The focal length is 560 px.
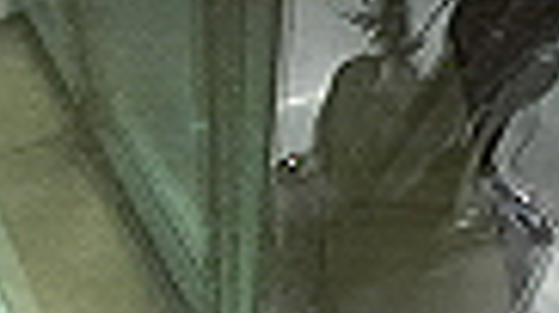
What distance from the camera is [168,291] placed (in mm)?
1327

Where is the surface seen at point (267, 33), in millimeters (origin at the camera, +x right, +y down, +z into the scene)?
(-13, -143, 651)

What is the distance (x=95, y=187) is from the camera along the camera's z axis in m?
1.39

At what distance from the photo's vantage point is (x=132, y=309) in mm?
1268

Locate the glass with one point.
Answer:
(402,291)

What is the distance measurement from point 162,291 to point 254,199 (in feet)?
1.98

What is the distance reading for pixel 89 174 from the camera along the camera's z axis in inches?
55.41

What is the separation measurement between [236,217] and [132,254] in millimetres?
554

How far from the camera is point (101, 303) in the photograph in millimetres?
1213

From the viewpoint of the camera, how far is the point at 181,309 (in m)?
1.29

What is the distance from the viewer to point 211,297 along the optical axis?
103.4 cm

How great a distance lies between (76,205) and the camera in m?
1.28

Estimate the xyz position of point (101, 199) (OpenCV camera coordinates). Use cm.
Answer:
(-43.0, 10.5, 138.7)
